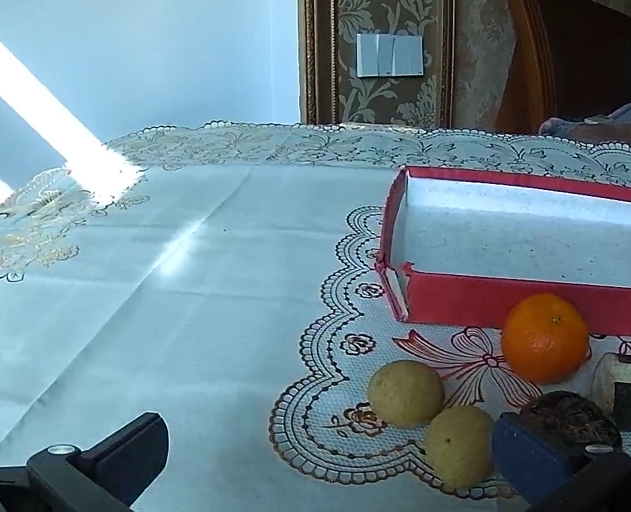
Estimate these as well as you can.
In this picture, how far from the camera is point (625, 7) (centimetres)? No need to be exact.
Looks like 157 cm.
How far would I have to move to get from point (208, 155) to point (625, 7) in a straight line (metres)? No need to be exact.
It's about 1.89 m.
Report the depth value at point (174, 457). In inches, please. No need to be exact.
Estimated at 7 in.
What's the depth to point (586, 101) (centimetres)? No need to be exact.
About 131 cm.
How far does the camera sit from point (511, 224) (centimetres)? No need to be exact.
It's 39 cm away.
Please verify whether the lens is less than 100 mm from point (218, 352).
no
